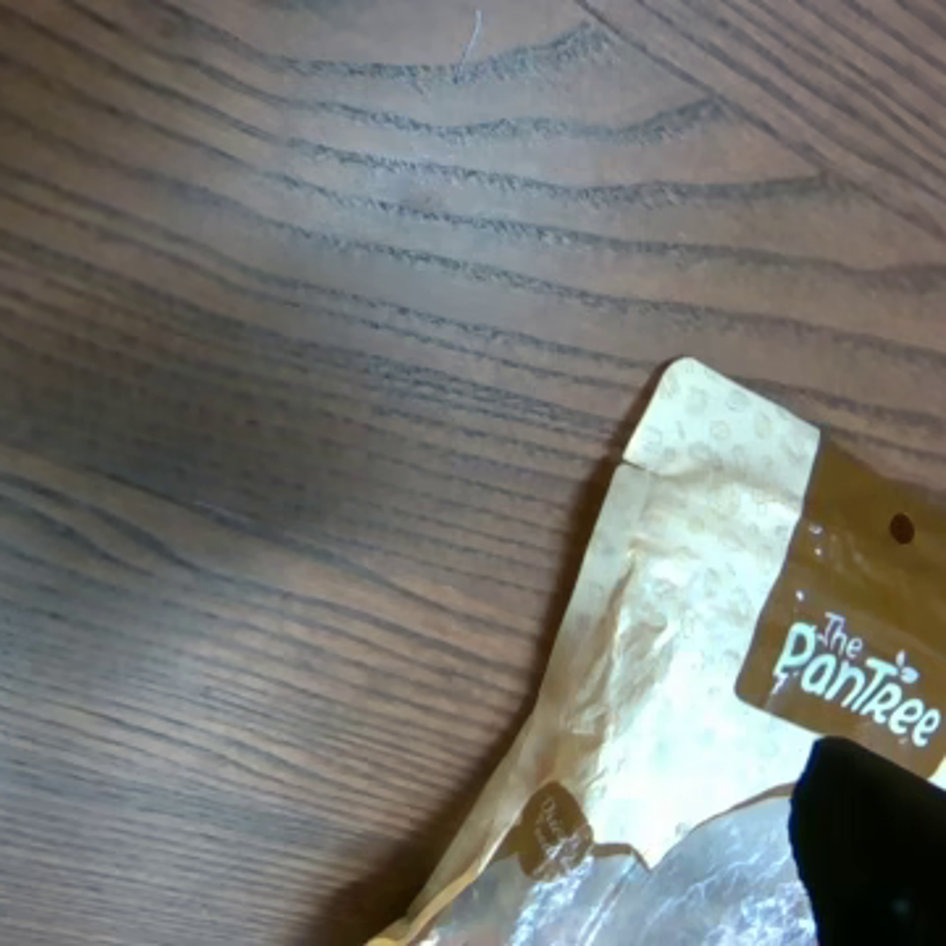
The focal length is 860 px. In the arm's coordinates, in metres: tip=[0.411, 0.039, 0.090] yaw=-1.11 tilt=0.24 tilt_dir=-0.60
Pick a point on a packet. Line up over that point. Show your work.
Packet: pixel (797, 613)
Where the gripper would land: (273, 482)
Offset right in the image ≈ 0.116 m
Offset up in the image ≈ -0.031 m
Image right, in the arm's axes = (cos(yaw), sin(yaw)) = (cos(-1.11), sin(-1.11)) = (0.445, -0.896)
Image up, in the arm's axes = (-sin(yaw), cos(yaw)) = (0.896, 0.445)
Move = offset right * image right + offset up * image up = 0.116 * (0.445, -0.896) + (-0.031) * (0.896, 0.445) = (0.024, -0.118) m
New position = tip + move = (0.411, 0.039) + (0.024, -0.118) = (0.435, -0.079) m
Length of the move = sqrt(0.024^2 + (-0.118)^2) = 0.120 m
Already lined up (within 0.02 m)? 0.120 >= 0.02, so no
